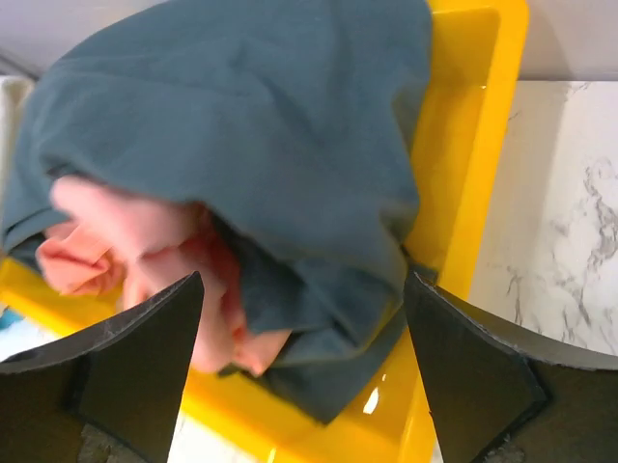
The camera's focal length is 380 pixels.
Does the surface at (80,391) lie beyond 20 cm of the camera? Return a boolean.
False
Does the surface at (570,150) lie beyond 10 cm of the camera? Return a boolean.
True
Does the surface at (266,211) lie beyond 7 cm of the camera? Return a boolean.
True
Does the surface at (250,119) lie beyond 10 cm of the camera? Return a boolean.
True
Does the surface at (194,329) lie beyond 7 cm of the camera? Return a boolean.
True
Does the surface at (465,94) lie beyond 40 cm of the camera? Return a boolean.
False
